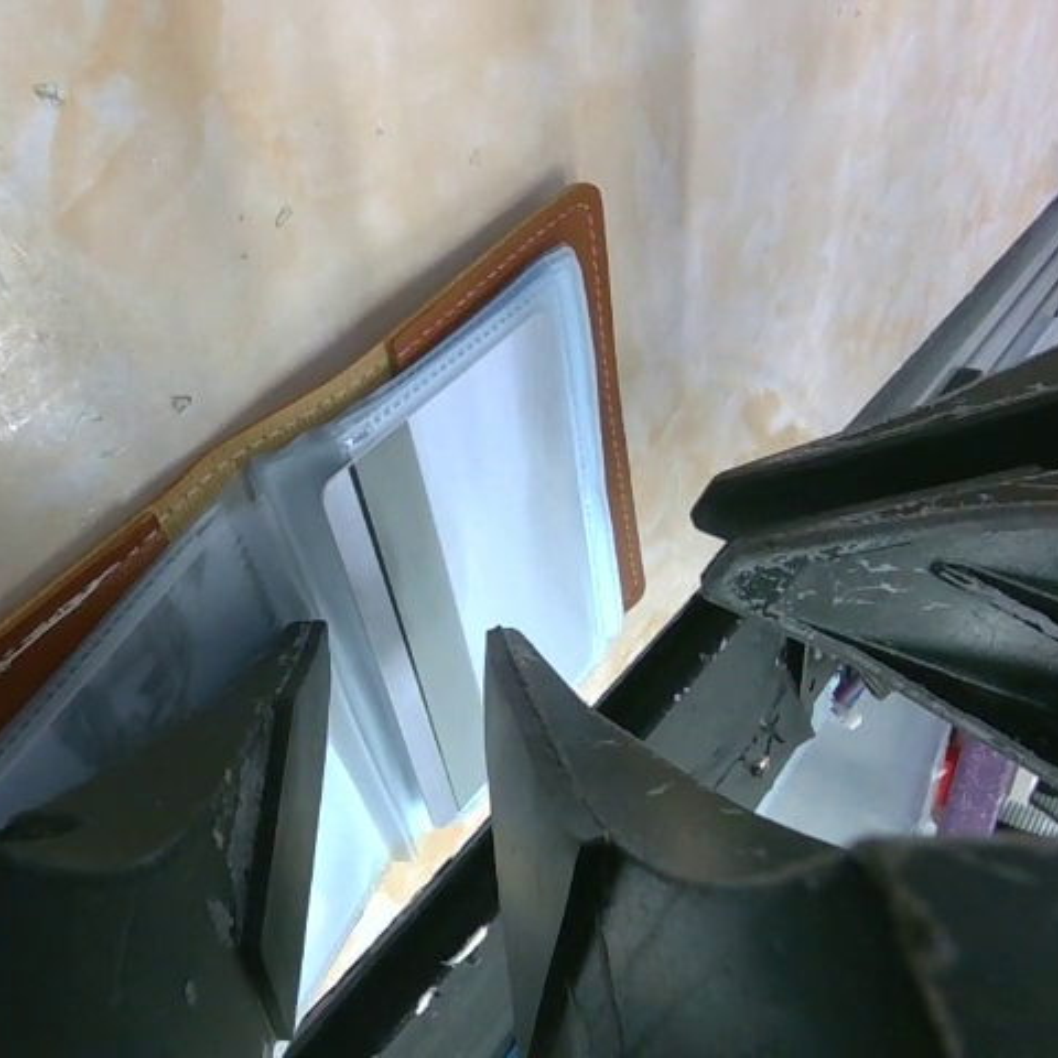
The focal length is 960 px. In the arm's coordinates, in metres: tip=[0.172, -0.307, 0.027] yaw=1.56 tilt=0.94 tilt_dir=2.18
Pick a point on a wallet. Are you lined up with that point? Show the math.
Wallet: pixel (411, 516)
Where the gripper would land if lowered vertically: (355, 634)
Error right in the image ~ 0.013 m
Error up in the image ~ 0.017 m
Image right, in the arm's axes = (cos(yaw), sin(yaw)) = (cos(1.56), sin(1.56)) = (0.011, 1.000)
Image up, in the arm's axes = (-sin(yaw), cos(yaw)) = (-1.000, 0.011)
Move = error right * image right + error up * image up = 0.013 * (0.011, 1.000) + 0.017 * (-1.000, 0.011) = (-0.017, 0.013) m
New position = tip + move = (0.172, -0.307) + (-0.017, 0.013) = (0.155, -0.294) m
Distance to move = sqrt((-0.017)**2 + 0.013**2) = 0.021 m
Lined up (within 0.02 m)? 0.021 >= 0.02, so no
